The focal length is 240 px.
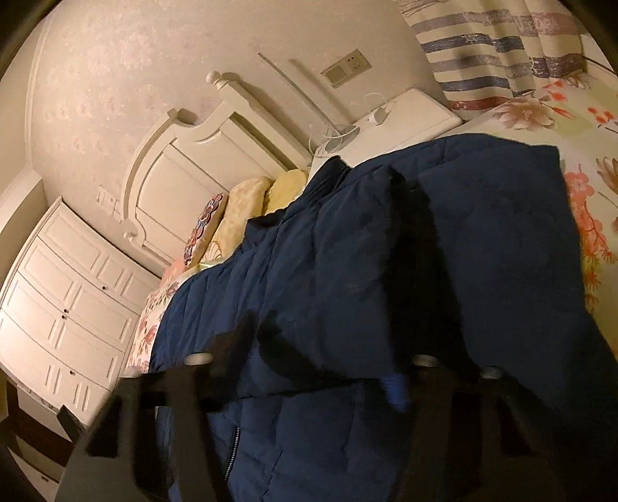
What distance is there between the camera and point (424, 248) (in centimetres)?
11.7

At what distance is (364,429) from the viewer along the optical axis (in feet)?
0.30

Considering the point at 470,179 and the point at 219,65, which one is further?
the point at 219,65

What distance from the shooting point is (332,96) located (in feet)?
2.58

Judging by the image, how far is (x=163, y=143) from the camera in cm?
91.5

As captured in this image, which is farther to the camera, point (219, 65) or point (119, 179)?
point (119, 179)

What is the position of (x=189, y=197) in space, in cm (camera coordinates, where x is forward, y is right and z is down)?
(119.8, -69.8, -32.9)

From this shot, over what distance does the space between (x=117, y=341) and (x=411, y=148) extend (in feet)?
7.57

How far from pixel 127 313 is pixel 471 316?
232.1cm

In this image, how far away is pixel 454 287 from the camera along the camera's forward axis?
0.320 feet

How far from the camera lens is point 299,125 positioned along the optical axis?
2.945 ft

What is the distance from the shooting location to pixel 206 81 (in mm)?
702

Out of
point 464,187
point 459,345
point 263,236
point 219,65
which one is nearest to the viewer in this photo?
point 459,345

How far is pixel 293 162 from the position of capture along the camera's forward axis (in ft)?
3.23

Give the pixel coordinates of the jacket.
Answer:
(367,270)

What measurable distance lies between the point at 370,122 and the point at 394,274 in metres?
0.83

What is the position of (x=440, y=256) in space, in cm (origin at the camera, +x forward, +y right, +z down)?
(11.1, 6.8, 0.1)

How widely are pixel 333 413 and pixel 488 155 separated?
197mm
